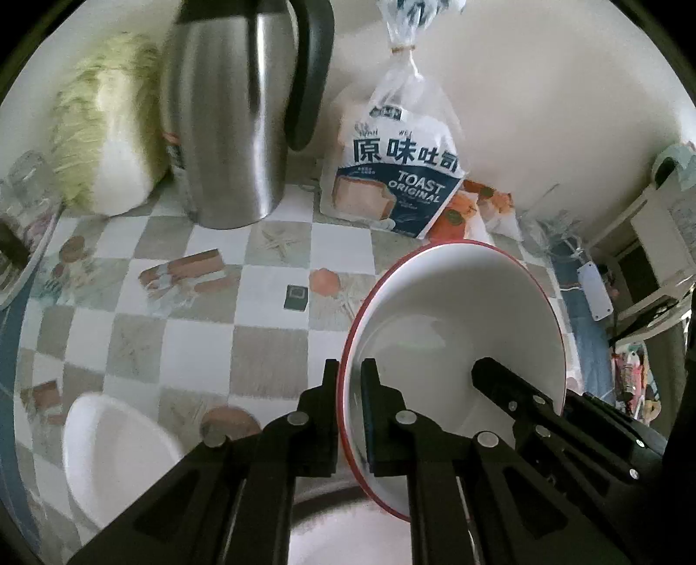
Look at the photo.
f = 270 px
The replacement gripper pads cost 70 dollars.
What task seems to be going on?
Picking up or placing a bowl
Distance of point [170, 109] from the lens? Measure in inches.
5.4 in
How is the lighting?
Somewhat dim and muted
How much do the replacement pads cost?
70 dollars
Tell me if the checkered worktop at [196, 322] is farther away than the red-rimmed bowl at [457, 330]. Answer yes or no.
yes
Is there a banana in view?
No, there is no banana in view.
Quick one: point [541, 358] nearer the lens than point [342, 70]? Answer yes or no.
yes
